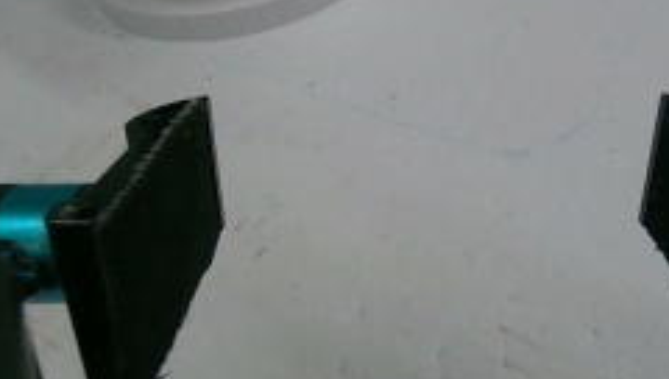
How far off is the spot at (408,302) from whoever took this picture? 18.7cm
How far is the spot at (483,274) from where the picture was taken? 18.8cm
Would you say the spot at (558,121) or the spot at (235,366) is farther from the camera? the spot at (558,121)
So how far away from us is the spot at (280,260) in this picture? 20.6cm
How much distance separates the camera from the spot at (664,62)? 23.8cm
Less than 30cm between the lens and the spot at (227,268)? yes
